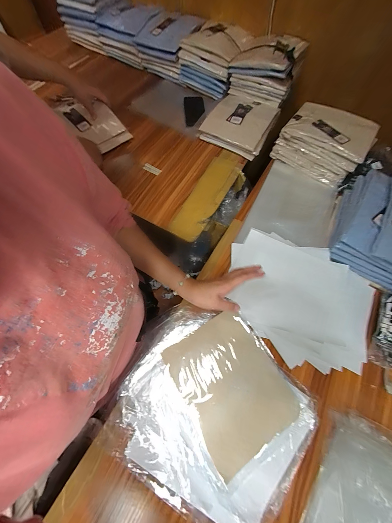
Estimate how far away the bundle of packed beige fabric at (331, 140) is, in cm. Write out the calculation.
Edge pixels: (287, 122), (363, 160)
Real span: about 29.0 cm
Span in pixels = sqrt((363 - 287)^2 + (160 - 122)^2) = 85 px
Focal length: about 200 px
Distance = focal length * real span / span in pixels = 200 * 29.0 / 85 = 68.2 cm
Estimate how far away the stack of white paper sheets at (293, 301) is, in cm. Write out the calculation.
Edge pixels: (291, 243), (291, 369)
Real span: about 30.7 cm
Span in pixels = 369 - 243 = 126 px
Distance = focal length * real span / span in pixels = 200 * 30.7 / 126 = 48.7 cm
